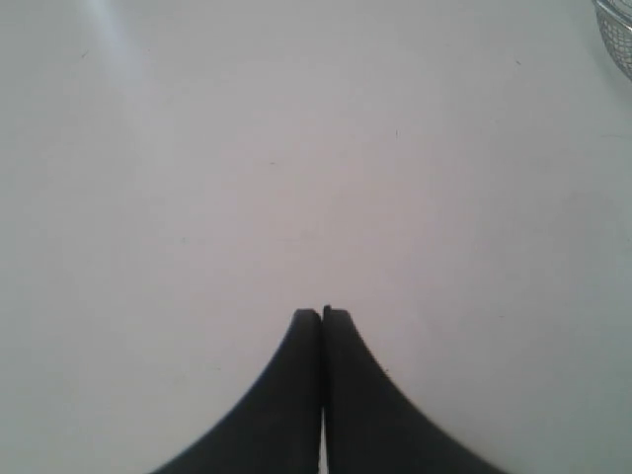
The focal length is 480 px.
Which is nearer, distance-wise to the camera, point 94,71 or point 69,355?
point 69,355

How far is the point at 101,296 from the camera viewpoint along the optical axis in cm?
25.8

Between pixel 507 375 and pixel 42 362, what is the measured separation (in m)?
0.22

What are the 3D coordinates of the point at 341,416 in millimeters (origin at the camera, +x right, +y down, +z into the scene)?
(4, 30, 74)

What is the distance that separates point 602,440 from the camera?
0.640ft

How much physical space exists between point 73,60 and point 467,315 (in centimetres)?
38.7

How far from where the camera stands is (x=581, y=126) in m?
0.32

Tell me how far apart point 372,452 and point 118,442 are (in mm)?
185

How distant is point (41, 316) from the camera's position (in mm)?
253

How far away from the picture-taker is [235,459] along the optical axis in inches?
2.40

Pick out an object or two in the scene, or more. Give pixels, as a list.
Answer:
- wire basket (617, 30)

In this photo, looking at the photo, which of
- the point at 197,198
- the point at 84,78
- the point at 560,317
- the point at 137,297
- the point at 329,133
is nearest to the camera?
the point at 560,317

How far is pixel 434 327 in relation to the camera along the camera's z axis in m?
0.23

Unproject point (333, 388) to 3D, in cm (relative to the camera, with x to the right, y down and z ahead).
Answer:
(0.3, 2.9, 8.3)

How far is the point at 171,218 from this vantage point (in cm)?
29.2

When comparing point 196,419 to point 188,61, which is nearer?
point 196,419

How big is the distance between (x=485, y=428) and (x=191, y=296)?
15.1cm

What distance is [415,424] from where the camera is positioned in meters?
0.07
